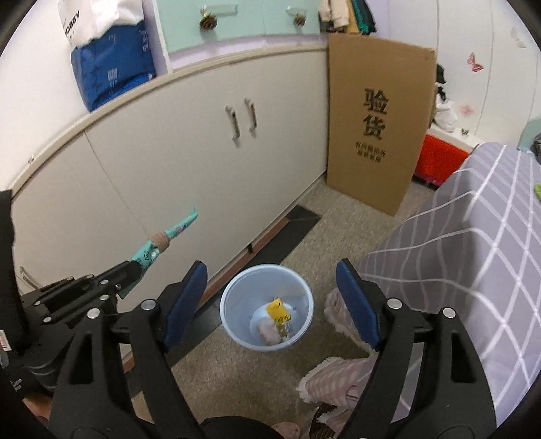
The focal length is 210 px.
Query: What's the distance from my viewpoint to the brown cardboard box at (x=375, y=124)?
Result: 29.4 in
Query: Estimate depth: the spot at (x=354, y=209).
Result: 40.4 in
Query: Which is further into the scene, the yellow packet at (x=277, y=312) or the cream cabinet at (x=162, y=176)?
Result: the yellow packet
Query: Determine whether the pale blue bin at (x=230, y=290) is positioned farther from the camera than the spot at (x=213, y=339). True or false?
Result: false
Query: Find the real distance, not the image one, between the brown cardboard box at (x=375, y=124) and the pale blue bin at (x=230, y=290).
Result: 32.5 in
Query: which of the spot at (x=227, y=120) and the spot at (x=220, y=260) does the camera see from farther away
Result: the spot at (x=220, y=260)
